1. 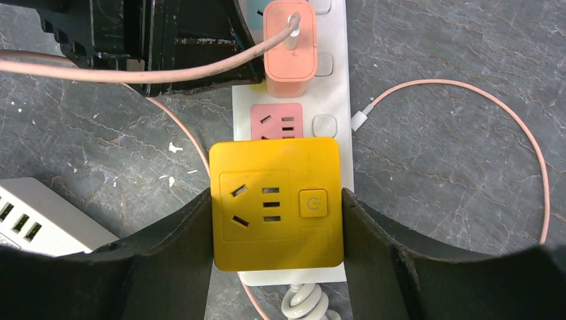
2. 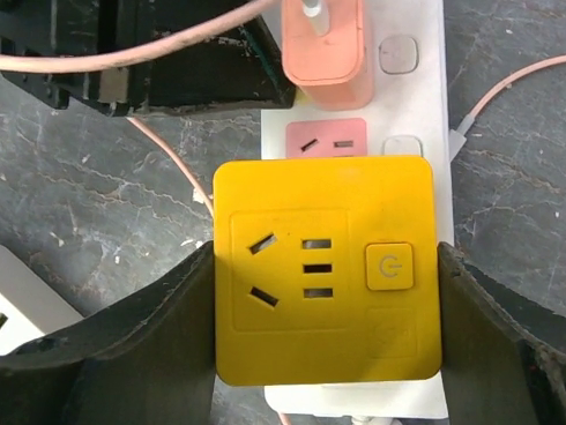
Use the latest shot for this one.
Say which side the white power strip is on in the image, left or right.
Right.
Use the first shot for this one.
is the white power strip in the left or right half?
Left.
